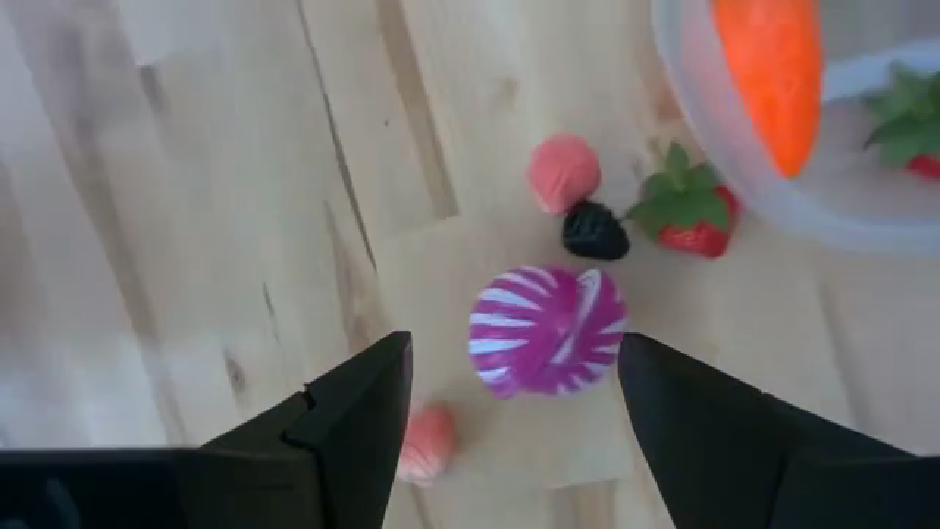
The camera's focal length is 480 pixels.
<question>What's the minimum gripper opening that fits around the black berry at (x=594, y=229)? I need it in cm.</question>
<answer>2.5</answer>
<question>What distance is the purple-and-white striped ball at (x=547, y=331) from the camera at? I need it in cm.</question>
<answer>16.1</answer>
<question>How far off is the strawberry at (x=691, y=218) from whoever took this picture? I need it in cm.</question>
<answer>16.8</answer>
